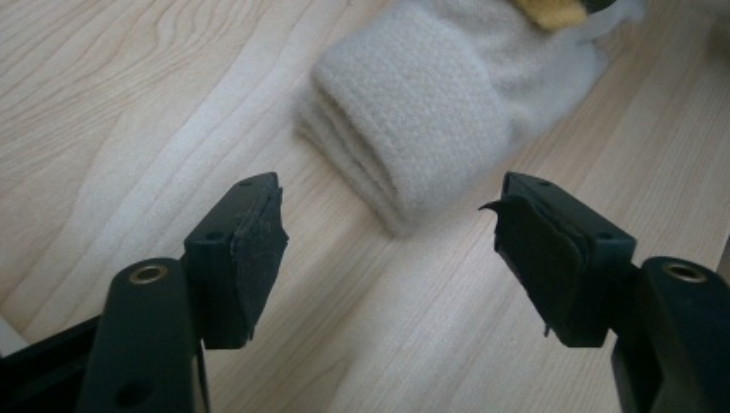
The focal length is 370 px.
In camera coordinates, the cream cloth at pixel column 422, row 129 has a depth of 0.132 metres.
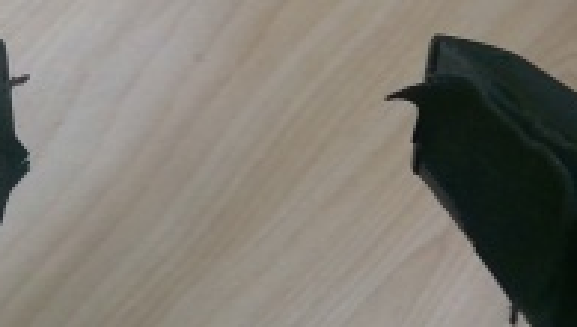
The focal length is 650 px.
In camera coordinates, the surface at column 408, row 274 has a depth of 0.243 metres.
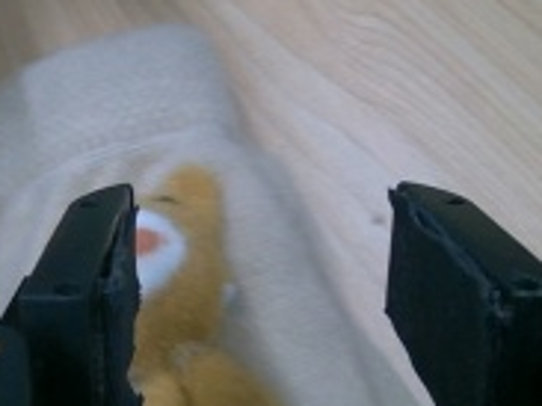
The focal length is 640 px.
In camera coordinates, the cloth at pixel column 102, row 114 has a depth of 0.166 metres.
